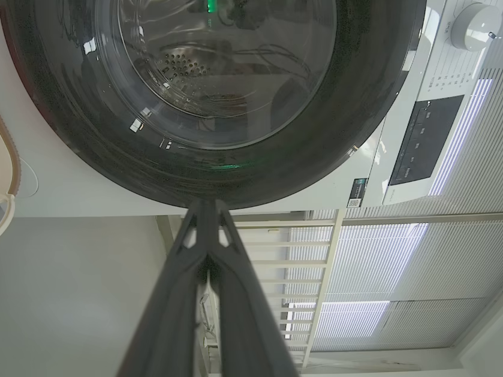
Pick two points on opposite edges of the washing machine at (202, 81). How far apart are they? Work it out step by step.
Physical size ≈ 62.4 cm
Edge pixels: (21, 81), (479, 81)
Size in the image = 479 − 21 = 458 px
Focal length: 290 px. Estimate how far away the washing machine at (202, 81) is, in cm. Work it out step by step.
Distance from the camera = focal length × physical size / size in the image = 290 × 62.4 / 458 = 39.5 cm
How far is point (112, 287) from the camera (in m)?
1.10
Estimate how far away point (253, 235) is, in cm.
197.6
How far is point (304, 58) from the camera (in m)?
0.39
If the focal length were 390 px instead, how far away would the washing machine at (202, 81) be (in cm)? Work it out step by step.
Distance from the camera = focal length × physical size / size in the image = 390 × 62.4 / 458 = 53.1 cm
